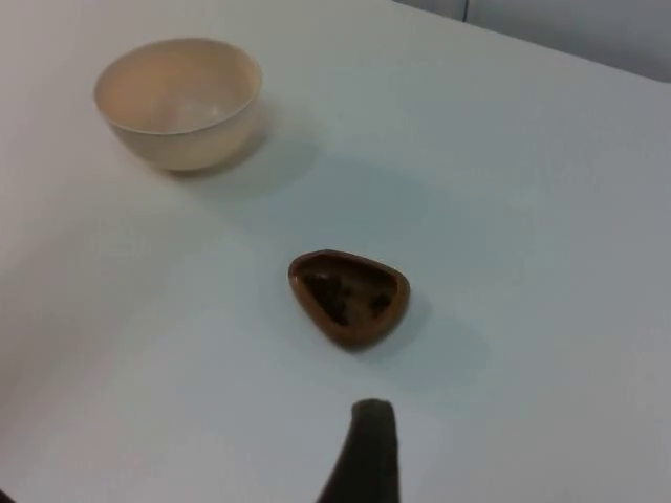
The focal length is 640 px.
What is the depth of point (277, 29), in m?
0.747
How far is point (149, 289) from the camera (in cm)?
49.5
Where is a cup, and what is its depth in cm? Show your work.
Pixel: (348, 297)
Edges: (290, 281), (401, 318)
Size in pixels = sqrt((401 - 290)**2 + (318 - 281)**2) = 117 px
Physical size ~ 8.7 cm
Distance from the camera = focal length * physical size / size in pixels = 640 * 8.7 / 117 = 47.6 cm
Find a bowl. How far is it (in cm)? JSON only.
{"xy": [179, 100], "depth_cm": 62.6}
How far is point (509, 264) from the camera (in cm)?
50.9
